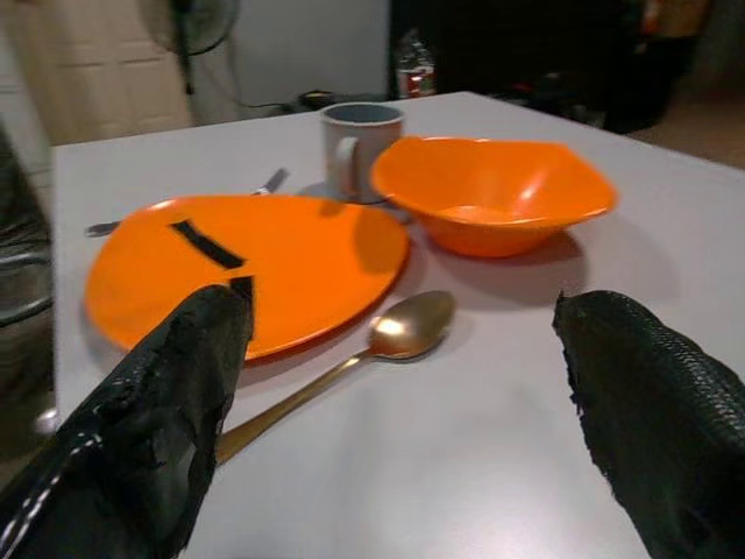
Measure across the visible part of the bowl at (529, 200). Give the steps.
Physical size ~ 16.5 cm
Endpoints: (380, 192), (613, 205)
Size in the image = sqrt((613 - 380)**2 + (205 - 192)**2) = 233 px
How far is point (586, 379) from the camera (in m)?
0.089
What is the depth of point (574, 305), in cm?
9.3
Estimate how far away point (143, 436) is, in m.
0.060
